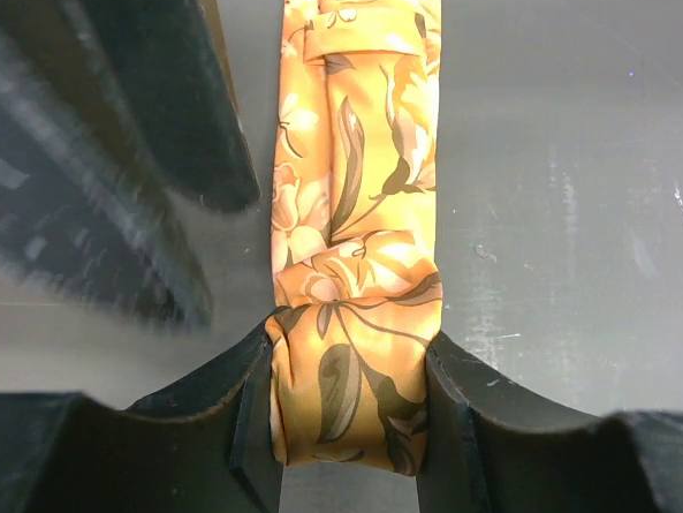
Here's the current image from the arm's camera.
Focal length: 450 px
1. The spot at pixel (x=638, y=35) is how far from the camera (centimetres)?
15.7 centimetres
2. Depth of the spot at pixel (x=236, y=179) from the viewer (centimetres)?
11.3 centimetres
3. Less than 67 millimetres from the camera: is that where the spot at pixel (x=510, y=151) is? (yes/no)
No
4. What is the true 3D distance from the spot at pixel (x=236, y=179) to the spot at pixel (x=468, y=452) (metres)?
0.082 metres
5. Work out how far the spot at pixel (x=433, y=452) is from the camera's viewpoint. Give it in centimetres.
9.1 centimetres
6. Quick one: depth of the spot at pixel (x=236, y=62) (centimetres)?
15.9 centimetres
